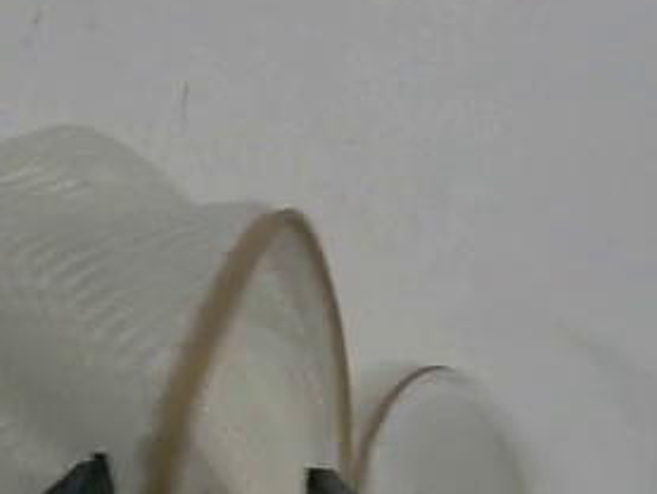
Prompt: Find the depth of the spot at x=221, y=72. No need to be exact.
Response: 0.39 m

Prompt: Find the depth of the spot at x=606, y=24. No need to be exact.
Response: 0.60 m

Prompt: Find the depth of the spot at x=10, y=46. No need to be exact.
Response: 0.33 m

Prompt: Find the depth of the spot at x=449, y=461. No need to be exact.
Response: 0.40 m

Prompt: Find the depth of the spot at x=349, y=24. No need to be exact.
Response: 0.45 m

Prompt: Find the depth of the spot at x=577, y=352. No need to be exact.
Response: 0.50 m

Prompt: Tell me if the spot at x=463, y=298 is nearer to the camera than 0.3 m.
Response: No

